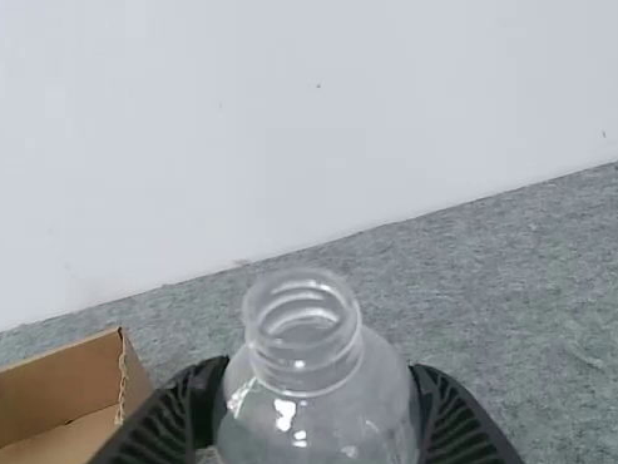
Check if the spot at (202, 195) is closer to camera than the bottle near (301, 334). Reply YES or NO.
NO
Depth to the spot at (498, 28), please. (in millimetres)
about 432 mm
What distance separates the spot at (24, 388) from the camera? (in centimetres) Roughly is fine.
about 35 cm
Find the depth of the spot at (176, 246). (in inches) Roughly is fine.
about 19 in
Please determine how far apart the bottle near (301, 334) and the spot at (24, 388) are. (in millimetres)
about 301 mm
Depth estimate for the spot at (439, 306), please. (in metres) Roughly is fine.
about 0.38 m
